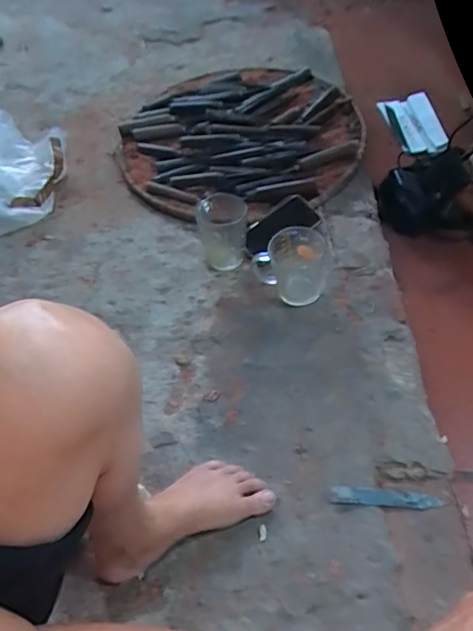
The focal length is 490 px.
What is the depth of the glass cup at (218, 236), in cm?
85.5
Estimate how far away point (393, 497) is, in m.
0.634
